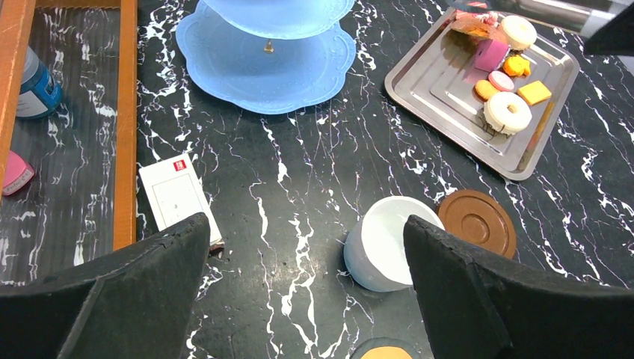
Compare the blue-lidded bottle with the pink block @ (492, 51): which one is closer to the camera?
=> blue-lidded bottle
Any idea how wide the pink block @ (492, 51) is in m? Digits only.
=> 0.047
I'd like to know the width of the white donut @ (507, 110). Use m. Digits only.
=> 0.066
